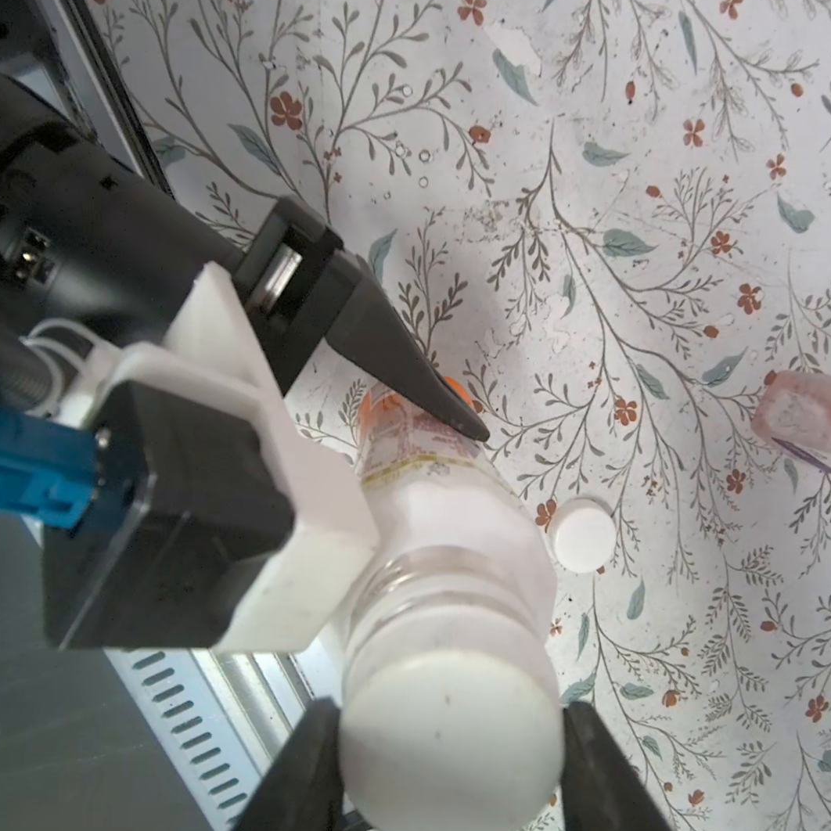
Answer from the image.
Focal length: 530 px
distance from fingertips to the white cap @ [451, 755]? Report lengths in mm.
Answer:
about 10 mm
